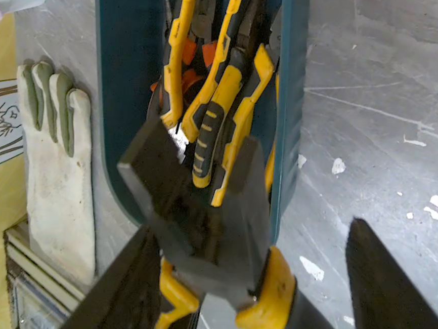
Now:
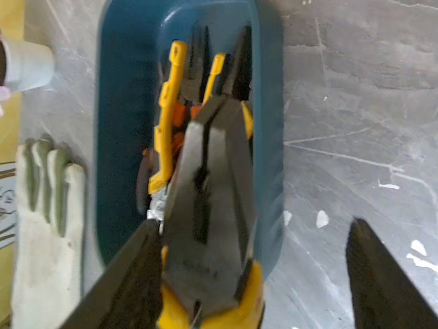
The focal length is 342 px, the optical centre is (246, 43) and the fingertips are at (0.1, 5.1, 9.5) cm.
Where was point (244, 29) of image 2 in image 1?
out of view
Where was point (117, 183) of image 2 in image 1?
[125, 115]
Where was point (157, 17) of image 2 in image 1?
out of view
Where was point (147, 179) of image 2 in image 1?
[157, 116]
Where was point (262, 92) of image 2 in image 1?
[290, 39]
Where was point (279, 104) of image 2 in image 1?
[303, 49]
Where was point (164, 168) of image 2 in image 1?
[174, 108]
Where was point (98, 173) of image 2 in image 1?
[104, 102]
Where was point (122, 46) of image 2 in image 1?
out of view
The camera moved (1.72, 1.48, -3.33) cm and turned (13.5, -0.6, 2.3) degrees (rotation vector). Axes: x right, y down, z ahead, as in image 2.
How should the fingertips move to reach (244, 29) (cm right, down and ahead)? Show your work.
In image 1: out of view, so can't triangulate
Depth ≈ 29.2 cm
Right of the camera = (x − centre x) × depth / focal length = (244 − 246) × 29.2 / 342 = -0.2 cm
Down from the camera = (y − centre y) × depth / focal length = (29 − 43) × 29.2 / 342 = -1.2 cm
From the fingertips = (right, down, depth) − fingertips = (-0.2, -1.2, 29.2) − (0.1, 5.1, 9.5) = (-0.3, -6.3, 19.7) cm
Between the fingers? no
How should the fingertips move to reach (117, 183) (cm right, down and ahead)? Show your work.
In image 1: (125, 115)
Lens distortion: small, but non-square pixels can throw off triangulation
Depth ≈ 30.8 cm
Right of the camera ≈ -11.6 cm
Down from the camera ≈ 11.8 cm
From the fingertips = (right, down, depth) − fingertips = (-11.6, 11.8, 30.8) − (0.1, 5.1, 9.5) = (-11.7, 6.7, 21.3) cm
Between the fingers? no
